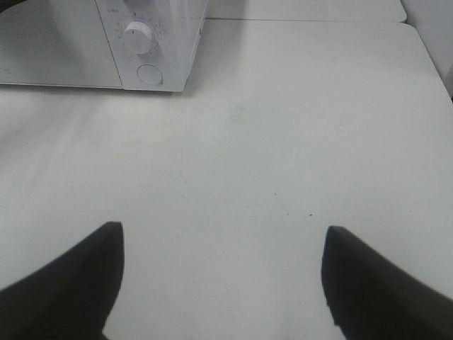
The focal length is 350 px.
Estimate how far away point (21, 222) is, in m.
0.409
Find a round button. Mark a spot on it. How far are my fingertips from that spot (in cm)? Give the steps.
Where the fingertips would meet: pixel (227, 248), depth ≈ 12.0 cm
Round button: pixel (150, 74), depth ≈ 50.9 cm
Forward = object depth - fingertip depth = 50.9 - 12.0 = 38.9 cm
Right of the fingertips ≈ -10.9 cm
Down from the fingertips ≈ -14.9 cm
Total distance = √(forward² + right² + down²) = √(38.9² + (-10.9)² + (-14.9)²) = 43.1 cm
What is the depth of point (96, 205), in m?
0.421
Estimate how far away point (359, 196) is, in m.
0.417
